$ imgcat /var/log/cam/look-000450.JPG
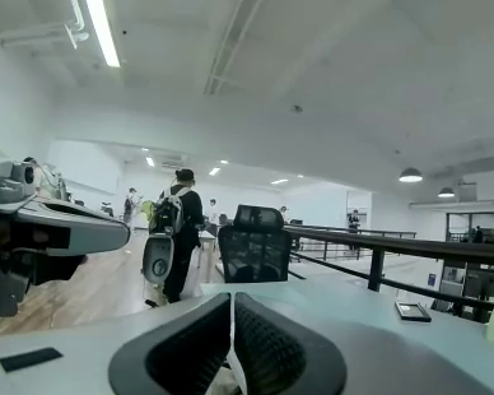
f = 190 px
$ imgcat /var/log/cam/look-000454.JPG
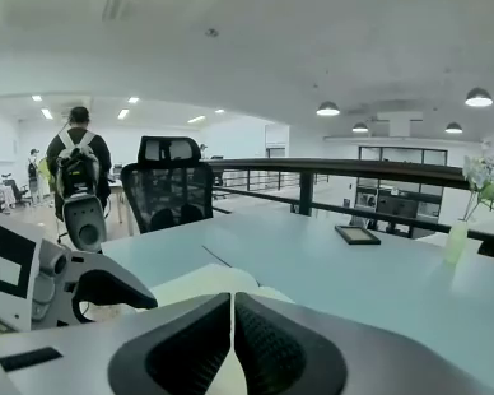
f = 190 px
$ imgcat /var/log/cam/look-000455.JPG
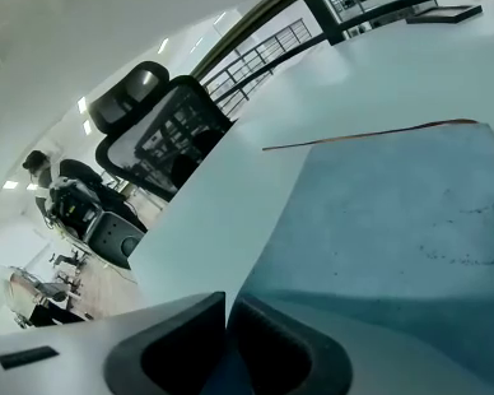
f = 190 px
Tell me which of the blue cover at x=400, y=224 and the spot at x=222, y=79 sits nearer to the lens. the blue cover at x=400, y=224
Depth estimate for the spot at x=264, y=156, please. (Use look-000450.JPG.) 3.67 meters
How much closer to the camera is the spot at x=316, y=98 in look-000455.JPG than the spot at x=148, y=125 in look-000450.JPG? 2.71 meters
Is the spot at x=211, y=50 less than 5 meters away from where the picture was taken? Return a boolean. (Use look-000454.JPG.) true
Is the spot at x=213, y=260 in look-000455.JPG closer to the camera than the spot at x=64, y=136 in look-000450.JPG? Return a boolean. true
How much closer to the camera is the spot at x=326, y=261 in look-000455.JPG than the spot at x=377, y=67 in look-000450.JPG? 2.22 meters
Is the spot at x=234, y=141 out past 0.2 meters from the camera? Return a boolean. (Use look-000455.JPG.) true
